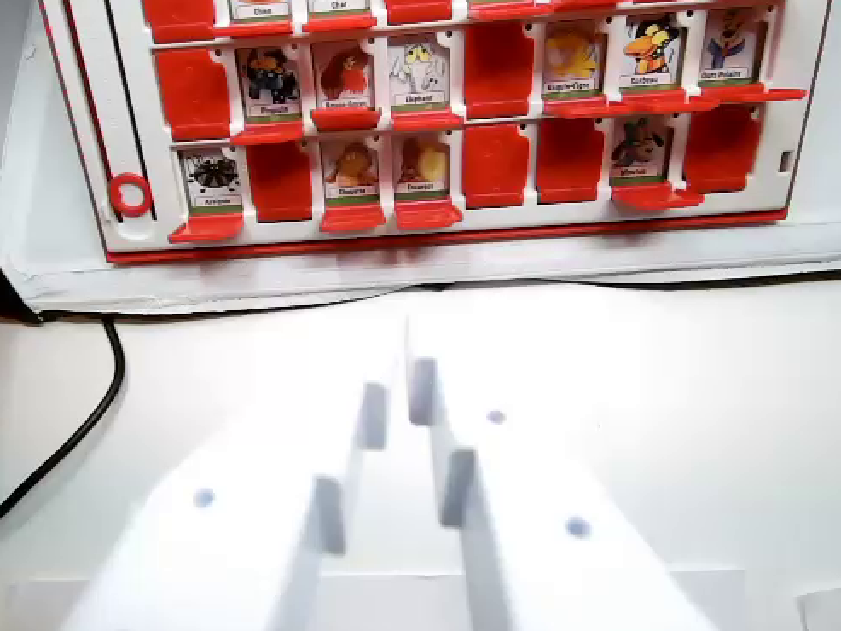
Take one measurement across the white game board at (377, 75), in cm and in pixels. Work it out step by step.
Real size ≈ 31.7 cm
Edges: (58, 75), (817, 75)
Size in pixels = 817 - 58 = 759 px
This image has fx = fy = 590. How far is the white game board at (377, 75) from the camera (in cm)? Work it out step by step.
Depth = focal length × real size / size in pixels = 590 × 31.7 / 759 = 24.6 cm
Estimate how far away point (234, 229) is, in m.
0.26
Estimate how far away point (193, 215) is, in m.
0.28
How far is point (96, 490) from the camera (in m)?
0.26
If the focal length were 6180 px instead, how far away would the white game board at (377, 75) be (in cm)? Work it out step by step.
Depth = focal length × real size / size in pixels = 6180 × 31.7 / 759 = 258.1 cm
